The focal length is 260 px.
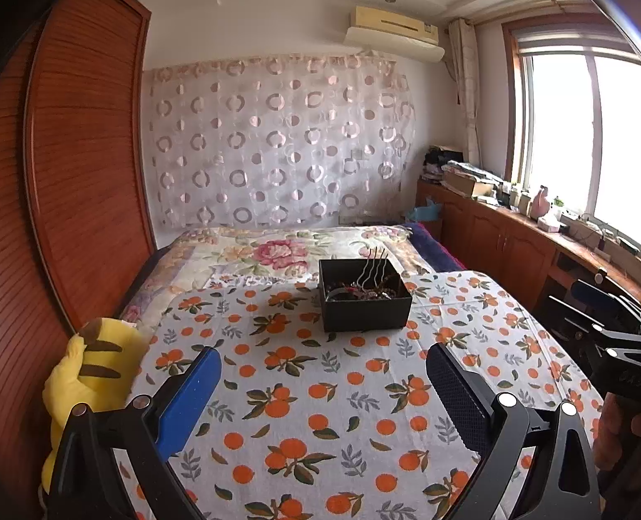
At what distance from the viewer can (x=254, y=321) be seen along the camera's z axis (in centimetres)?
38.3

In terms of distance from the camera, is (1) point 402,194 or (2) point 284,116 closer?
(2) point 284,116

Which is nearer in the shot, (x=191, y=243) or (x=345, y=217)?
(x=191, y=243)

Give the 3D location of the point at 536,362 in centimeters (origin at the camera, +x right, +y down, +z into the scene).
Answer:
(34.2, 15.5, 27.1)

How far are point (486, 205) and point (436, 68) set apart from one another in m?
1.50

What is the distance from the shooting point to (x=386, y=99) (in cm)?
184.2

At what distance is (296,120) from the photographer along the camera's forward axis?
1.84 metres

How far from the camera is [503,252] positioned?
1295 mm

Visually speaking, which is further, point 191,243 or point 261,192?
point 261,192

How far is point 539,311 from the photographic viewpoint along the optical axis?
1.07m

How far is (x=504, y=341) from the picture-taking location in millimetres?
323

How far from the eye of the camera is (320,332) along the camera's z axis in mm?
363

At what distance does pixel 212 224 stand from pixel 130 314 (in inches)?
60.20

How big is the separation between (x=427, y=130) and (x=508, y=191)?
3.129ft

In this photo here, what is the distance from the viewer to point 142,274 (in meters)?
0.96

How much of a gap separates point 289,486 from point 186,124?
2279 mm

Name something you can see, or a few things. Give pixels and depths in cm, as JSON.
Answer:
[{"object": "upright hairpins", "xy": [369, 267], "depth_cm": 45.0}, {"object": "orange-print cloth", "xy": [308, 408], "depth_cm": 24.9}]

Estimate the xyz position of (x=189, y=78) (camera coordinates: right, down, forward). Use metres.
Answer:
(-1.071, -1.510, 1.496)
